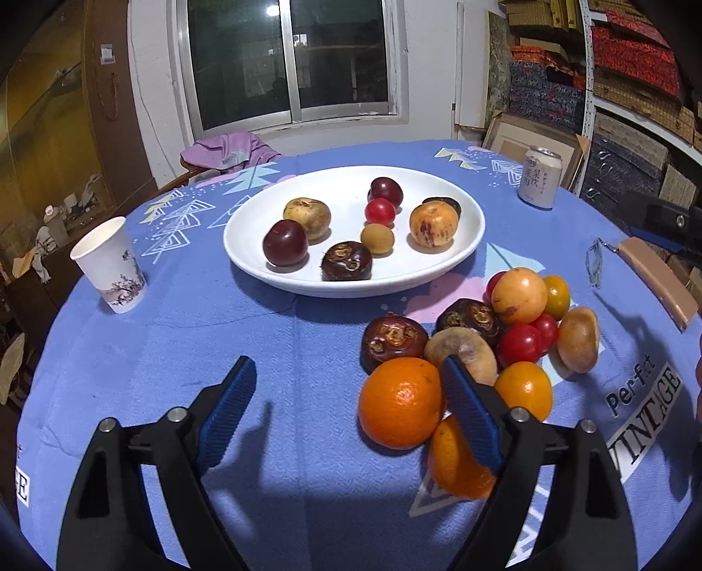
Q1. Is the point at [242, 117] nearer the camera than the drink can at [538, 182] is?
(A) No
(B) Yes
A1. A

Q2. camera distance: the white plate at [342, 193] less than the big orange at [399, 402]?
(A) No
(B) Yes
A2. A

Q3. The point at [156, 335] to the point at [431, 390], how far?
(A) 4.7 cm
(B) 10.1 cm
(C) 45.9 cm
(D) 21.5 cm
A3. D

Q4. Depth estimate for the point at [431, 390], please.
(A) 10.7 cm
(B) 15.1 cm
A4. A

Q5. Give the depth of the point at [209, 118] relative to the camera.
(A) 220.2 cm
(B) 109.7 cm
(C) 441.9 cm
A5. B

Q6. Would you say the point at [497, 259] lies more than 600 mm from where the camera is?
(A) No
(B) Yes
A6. A

